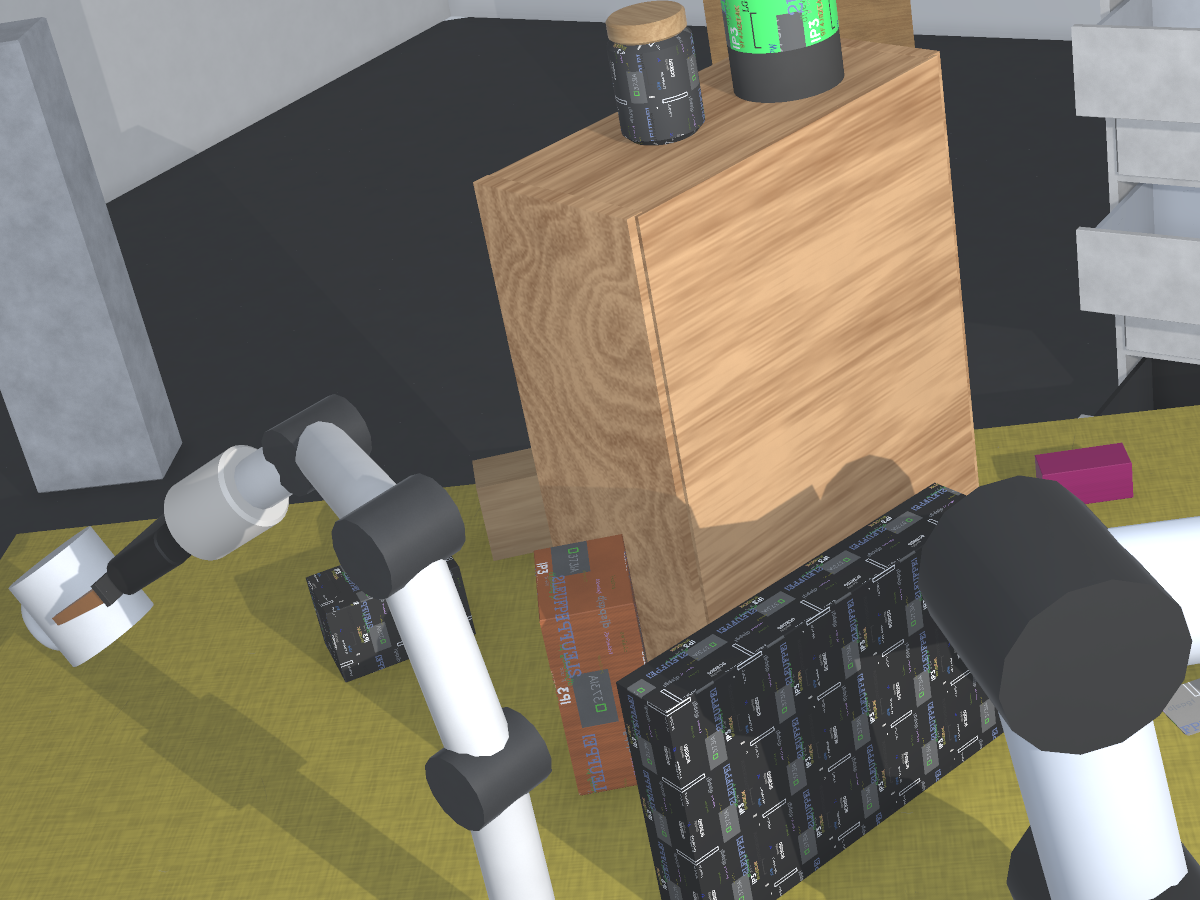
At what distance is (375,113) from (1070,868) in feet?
14.672

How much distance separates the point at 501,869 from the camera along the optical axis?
121.6 centimetres

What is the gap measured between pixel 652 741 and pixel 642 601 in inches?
12.61

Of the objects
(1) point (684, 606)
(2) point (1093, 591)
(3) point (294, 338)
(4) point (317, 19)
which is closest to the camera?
(2) point (1093, 591)

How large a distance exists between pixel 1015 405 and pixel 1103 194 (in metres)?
0.891

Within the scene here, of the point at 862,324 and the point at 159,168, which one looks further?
the point at 159,168

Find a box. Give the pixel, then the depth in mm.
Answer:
(801, 717), 1282 mm

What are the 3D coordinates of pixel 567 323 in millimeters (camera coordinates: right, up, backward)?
(-24, 95, -1443)

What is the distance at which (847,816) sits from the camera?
1.345 meters

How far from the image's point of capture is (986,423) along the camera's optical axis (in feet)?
10.697

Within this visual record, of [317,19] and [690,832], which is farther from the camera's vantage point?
[317,19]

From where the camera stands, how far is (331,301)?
420.3 cm

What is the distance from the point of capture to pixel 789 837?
1.311 metres

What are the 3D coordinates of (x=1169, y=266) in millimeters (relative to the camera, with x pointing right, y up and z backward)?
(814, 262, -2753)

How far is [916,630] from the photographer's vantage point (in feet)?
4.369

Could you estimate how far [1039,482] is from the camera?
102.7cm

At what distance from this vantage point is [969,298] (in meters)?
3.680

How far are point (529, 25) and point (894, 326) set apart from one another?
4377 millimetres
